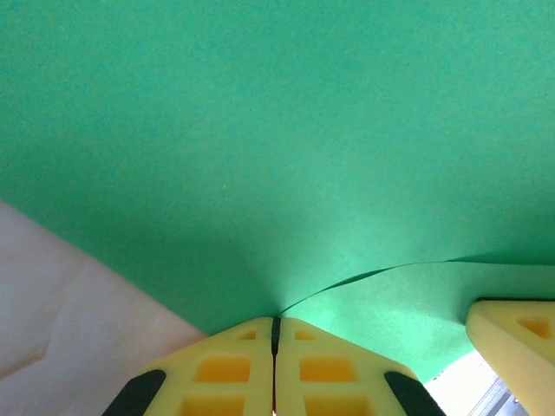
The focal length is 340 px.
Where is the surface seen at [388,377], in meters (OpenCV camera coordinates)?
(0.021, 0.030, 0.061)

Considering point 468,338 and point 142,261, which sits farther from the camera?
point 468,338

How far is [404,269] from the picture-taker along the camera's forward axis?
3.34 inches

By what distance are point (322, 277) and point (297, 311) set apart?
1.3 cm

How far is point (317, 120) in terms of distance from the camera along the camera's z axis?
6.4 centimetres

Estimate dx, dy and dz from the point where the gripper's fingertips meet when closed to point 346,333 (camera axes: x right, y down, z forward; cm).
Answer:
(2.0, 0.0, 0.1)

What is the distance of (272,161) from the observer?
6.7 centimetres

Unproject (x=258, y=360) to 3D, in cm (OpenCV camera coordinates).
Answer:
(-0.3, 3.0, 6.8)

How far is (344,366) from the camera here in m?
0.070

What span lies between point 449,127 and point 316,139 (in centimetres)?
2.7

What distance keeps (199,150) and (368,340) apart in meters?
0.071

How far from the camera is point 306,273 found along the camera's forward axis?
0.084 metres

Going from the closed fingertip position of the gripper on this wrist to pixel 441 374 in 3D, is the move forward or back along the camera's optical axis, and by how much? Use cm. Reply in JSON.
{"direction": "forward", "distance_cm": 9.4}

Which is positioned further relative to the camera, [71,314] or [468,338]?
[468,338]

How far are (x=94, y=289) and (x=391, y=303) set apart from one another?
70 millimetres

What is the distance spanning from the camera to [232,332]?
0.080 metres

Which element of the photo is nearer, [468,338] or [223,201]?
[223,201]

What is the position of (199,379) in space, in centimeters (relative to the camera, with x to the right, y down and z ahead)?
(-1.4, 3.3, 6.7)

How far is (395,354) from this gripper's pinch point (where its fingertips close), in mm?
37

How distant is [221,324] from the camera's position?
8.2 cm

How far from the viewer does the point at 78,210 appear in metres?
0.054

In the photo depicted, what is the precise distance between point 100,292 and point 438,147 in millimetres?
72

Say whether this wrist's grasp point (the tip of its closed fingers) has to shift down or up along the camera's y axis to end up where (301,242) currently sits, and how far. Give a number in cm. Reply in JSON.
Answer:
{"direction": "up", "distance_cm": 2.7}

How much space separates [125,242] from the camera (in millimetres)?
61
